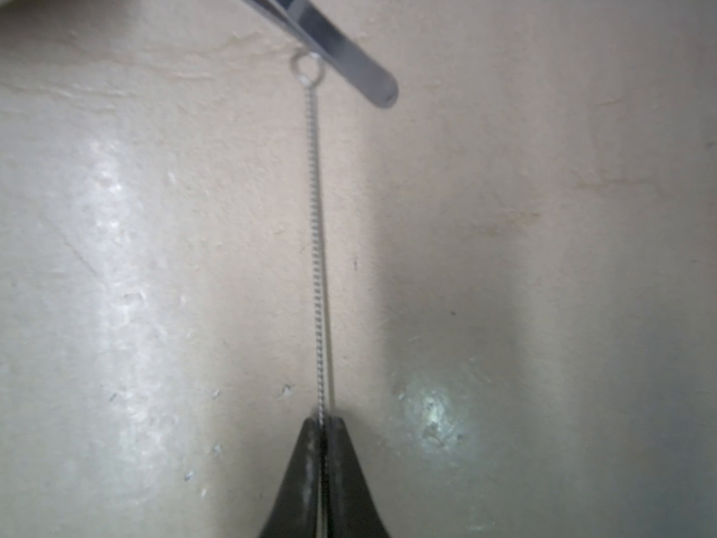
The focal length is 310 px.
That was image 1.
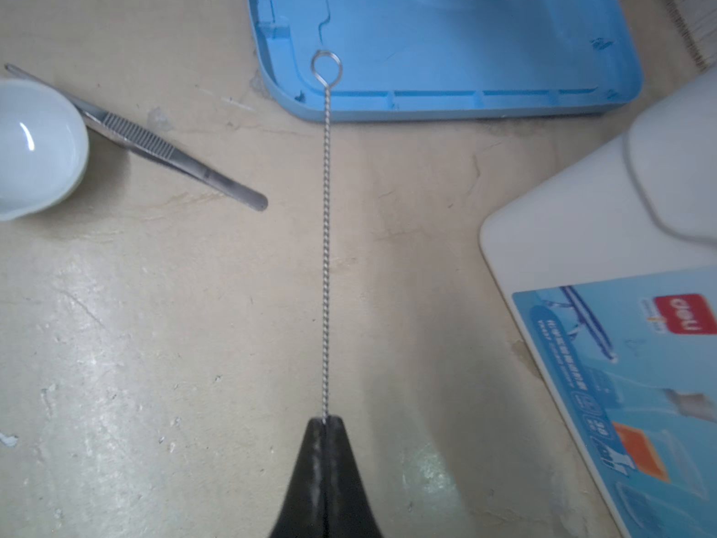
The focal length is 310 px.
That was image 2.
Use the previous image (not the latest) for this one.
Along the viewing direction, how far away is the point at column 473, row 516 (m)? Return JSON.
{"answer_m": 0.117}
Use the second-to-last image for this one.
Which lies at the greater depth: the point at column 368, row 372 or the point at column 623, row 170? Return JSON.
{"answer": "point at column 623, row 170"}
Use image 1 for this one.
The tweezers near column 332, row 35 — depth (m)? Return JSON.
{"answer_m": 0.094}
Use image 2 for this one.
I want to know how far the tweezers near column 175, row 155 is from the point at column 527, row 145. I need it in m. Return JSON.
{"answer_m": 0.262}
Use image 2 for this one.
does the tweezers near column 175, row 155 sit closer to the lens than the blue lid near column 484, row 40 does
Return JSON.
{"answer": true}
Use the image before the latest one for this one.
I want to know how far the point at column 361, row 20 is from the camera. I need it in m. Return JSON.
{"answer_m": 0.097}
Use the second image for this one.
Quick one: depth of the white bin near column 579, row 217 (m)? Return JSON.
{"answer_m": 0.158}
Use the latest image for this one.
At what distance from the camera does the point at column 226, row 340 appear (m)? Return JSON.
{"answer_m": 0.165}
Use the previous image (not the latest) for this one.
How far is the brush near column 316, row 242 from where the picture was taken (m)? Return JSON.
{"answer_m": 0.096}
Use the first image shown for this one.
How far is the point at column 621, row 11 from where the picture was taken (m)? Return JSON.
{"answer_m": 0.123}
